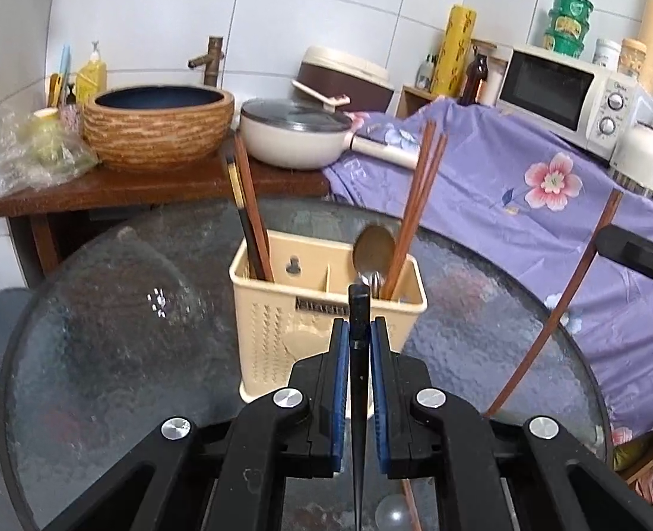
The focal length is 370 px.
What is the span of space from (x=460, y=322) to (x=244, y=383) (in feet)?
1.029

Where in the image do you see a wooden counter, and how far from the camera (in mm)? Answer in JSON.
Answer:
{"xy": [154, 192], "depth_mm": 670}

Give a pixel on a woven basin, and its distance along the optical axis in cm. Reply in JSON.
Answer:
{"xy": [157, 125], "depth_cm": 62.9}

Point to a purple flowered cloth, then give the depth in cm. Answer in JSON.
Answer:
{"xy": [540, 201], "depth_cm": 79.9}

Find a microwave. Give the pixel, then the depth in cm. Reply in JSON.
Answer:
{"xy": [564, 90], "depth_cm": 78.2}

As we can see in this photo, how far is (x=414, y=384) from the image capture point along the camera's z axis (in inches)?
3.52

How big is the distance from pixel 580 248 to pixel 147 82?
4.141ft

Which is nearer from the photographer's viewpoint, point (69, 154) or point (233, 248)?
point (233, 248)

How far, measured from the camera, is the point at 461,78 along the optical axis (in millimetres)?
1108

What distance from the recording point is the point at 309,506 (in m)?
0.259

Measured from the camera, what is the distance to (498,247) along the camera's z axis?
77.2cm

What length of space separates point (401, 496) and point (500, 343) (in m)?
0.276

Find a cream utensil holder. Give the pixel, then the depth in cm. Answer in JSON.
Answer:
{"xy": [298, 310], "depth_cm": 25.9}

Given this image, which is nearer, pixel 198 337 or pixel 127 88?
pixel 198 337

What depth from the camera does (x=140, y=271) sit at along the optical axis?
46.6cm

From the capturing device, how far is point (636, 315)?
0.555m

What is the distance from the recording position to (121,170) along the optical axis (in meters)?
0.695

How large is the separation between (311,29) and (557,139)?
2.766 feet

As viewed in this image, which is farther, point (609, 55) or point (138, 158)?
point (609, 55)

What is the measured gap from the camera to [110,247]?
49.4 cm

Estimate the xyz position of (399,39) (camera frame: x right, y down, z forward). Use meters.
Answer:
(0.256, -0.834, 1.144)

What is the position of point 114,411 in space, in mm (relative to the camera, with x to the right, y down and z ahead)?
(-208, 144, 291)

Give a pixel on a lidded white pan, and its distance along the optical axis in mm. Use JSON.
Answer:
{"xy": [298, 132], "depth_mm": 756}
